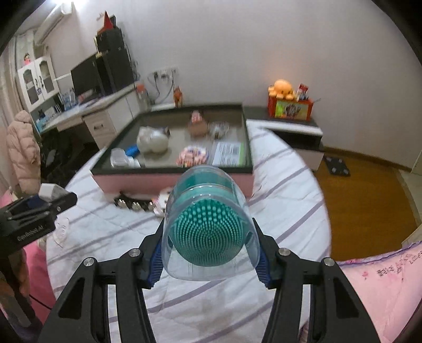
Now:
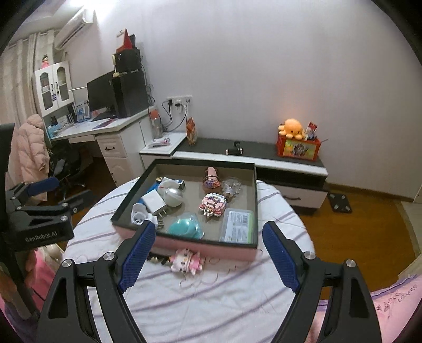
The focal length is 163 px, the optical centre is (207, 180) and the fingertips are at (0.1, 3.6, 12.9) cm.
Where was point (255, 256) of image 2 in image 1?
[252, 190]
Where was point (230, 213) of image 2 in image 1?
[218, 144]
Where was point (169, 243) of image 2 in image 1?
[151, 182]
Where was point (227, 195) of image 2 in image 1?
[215, 134]
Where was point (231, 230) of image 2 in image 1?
[220, 158]
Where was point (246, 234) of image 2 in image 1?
[237, 160]
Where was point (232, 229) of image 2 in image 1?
[221, 158]
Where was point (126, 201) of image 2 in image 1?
[106, 152]
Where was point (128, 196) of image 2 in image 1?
[108, 148]
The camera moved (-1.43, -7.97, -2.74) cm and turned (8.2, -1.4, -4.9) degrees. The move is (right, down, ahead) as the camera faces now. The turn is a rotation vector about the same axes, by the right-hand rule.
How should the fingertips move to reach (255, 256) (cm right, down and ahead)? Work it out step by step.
In image 1: (252, 190)
Lens distortion: too large to triangulate
Depth by eye ≈ 24.0 cm
Right of the camera ≈ 7.8 cm
Down from the camera ≈ 12.4 cm
From the fingertips = (right, down, depth) - fingertips = (7.8, 12.4, 24.0) - (0.1, 3.6, 12.9) = (7.7, 8.8, 11.1) cm
Between the fingers? no
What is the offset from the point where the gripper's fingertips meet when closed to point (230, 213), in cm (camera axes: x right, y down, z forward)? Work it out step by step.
In image 1: (218, 144)
Lens distortion: small
Without the rotation = (218, 144) rotated by (-8.2, 1.4, 4.9) degrees = (224, 169)
Disparity in y = 169 - 213 = -44 px
Pixels from centre = 169 - 180 = -11 px
Depth = (focal length · move down - pixels from centre · move ahead) / disparity = (163 · (-7.97) - (-11) · (-2.74)) / (-44) = (-1299.11 - 30.14) / (-44) = -1329.25 / (-44) = 30.2 cm
Right of the camera = (x - centre x) · depth / focal length = (230 - 207) · 30.2 / 163 = 4.3 cm
Down from the camera = (y - centre y) · depth / focal length = (213 - 180) · 30.2 / 163 = 6.1 cm
From the fingertips = (right, down, depth) - fingertips = (4.3, 6.1, 30.2) - (0.1, 3.6, 12.9) = (4.2, 2.5, 17.3) cm
Between the fingers? no
